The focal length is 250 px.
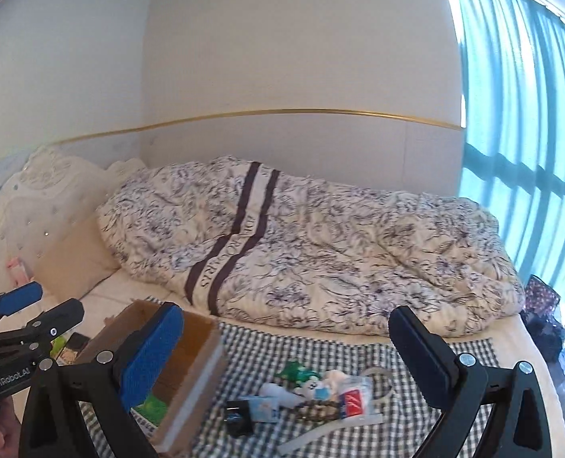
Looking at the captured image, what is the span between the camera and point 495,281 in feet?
1.615

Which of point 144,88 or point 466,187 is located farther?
point 144,88

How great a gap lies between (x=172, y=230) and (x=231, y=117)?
764mm

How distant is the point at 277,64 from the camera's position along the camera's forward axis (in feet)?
3.662

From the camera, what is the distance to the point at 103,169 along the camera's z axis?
4.006 ft

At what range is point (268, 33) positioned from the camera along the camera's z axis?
3.481 ft

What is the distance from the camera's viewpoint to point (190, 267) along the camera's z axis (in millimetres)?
722

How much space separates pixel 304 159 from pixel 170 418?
3.977ft

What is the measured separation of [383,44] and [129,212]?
4.627ft

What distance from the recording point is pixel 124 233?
0.803 metres

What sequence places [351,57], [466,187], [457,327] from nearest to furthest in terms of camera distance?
[457,327], [351,57], [466,187]

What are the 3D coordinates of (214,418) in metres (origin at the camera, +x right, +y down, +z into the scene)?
(-0.131, 0.358, 0.355)

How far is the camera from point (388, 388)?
39.0cm

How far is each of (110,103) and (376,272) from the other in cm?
178.7

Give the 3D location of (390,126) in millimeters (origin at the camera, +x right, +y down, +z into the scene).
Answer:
(532, -513, 1067)

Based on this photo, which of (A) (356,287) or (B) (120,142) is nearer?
(A) (356,287)

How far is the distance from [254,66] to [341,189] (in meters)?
0.859

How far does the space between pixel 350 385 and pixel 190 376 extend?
0.271m

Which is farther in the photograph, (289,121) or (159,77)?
(159,77)

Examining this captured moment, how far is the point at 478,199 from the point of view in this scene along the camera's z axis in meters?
1.090

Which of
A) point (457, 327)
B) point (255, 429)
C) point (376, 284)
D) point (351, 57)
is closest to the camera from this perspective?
point (255, 429)

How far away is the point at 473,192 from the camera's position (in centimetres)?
109.0

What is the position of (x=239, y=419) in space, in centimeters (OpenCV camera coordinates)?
(-7.6, 32.6, 32.7)
